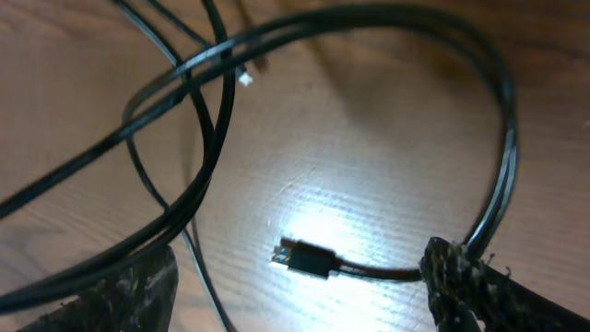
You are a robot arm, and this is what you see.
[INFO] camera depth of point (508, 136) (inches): 6.1
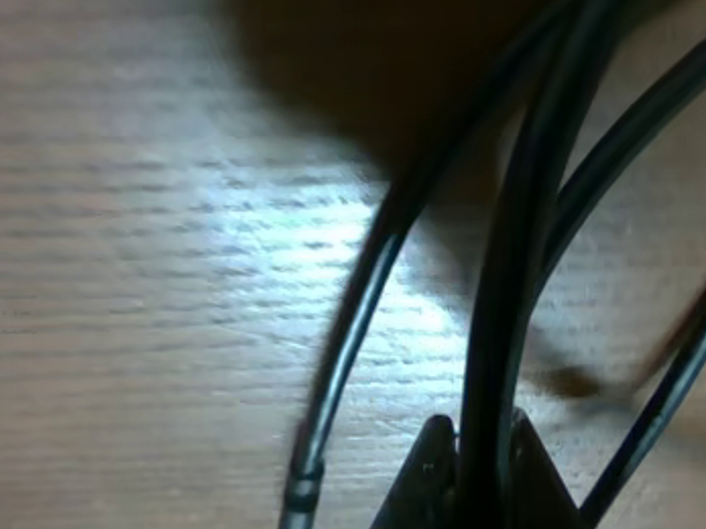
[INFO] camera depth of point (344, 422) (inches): 5.1
